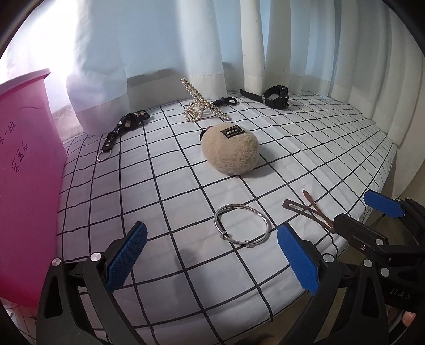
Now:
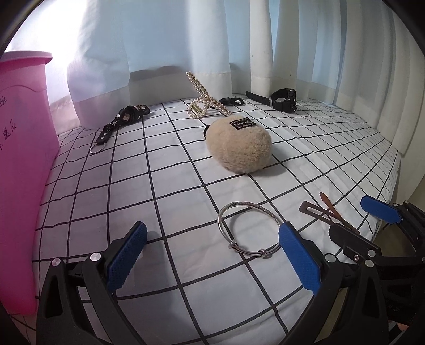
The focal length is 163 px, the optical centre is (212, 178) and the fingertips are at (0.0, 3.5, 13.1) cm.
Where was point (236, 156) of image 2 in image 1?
[226, 162]
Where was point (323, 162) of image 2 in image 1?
[310, 159]
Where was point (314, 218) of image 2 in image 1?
[297, 213]
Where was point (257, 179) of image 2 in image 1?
[246, 180]
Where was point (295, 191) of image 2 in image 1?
[280, 190]
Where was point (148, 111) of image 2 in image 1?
[147, 116]
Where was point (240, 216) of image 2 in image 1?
[231, 212]
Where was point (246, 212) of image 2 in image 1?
[236, 209]
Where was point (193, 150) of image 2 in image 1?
[191, 154]
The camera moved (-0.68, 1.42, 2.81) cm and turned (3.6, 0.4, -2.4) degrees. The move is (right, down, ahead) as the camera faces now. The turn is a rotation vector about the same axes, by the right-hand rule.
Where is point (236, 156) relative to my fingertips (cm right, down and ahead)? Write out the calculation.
Same point in image 1: (226, 162)
Lens distortion: small
Corrected for the turn = (226, 162) rotated by (-3.6, -0.4, 2.4) degrees = (225, 173)
Disparity in y = 173 - 156 = 17 px
Pixels from centre = 173 - 178 = -5 px
Depth = (focal length * move down - pixels from centre * move ahead) / disparity = (163 * 1.42 - (-5) * 2.81) / 17 = (231.46 - (-14.05)) / 17 = 245.51 / 17 = 14.4 cm
Right of the camera = (x - centre x) * depth / focal length = (236 - 212) * 14.4 / 163 = 2.1 cm
Down from the camera = (y - centre y) * depth / focal length = (156 - 178) * 14.4 / 163 = -1.9 cm
Offset = (right, down, depth) - fingertips = (2.1, -1.9, 14.4) - (0.0, 3.5, 13.1) = (2.1, -5.4, 1.3) cm
Between the fingers? no
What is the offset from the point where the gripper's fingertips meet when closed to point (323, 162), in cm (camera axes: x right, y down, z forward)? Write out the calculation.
Same point in image 1: (310, 159)
Lens distortion: too large to triangulate
Estimated depth ~ 18.5 cm
Right of the camera ~ 15.1 cm
Down from the camera ~ -2.2 cm
Offset = (right, down, depth) - fingertips = (15.1, -2.2, 18.5) - (0.0, 3.5, 13.1) = (15.1, -5.7, 5.4) cm
Between the fingers? no
